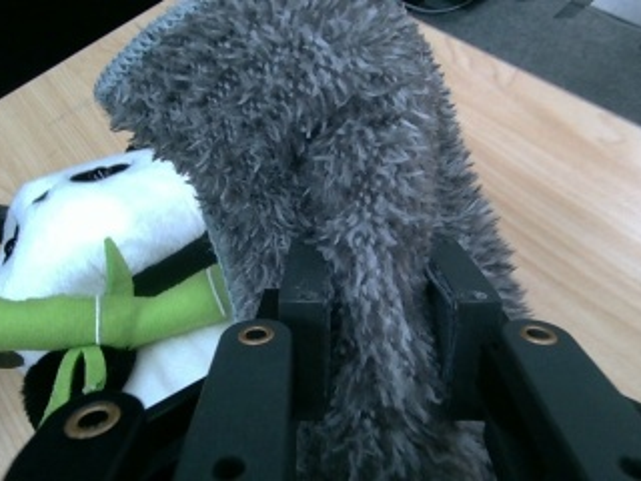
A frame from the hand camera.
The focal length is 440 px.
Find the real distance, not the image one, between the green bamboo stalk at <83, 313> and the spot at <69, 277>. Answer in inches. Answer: 1.1 inches
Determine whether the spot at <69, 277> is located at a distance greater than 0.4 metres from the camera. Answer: no
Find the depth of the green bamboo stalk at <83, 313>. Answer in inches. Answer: 5.6 inches
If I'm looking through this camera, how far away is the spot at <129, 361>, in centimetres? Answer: 14.5 centimetres
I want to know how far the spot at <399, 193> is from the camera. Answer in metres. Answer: 0.084 metres
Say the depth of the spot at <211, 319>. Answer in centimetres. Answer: 14.9 centimetres
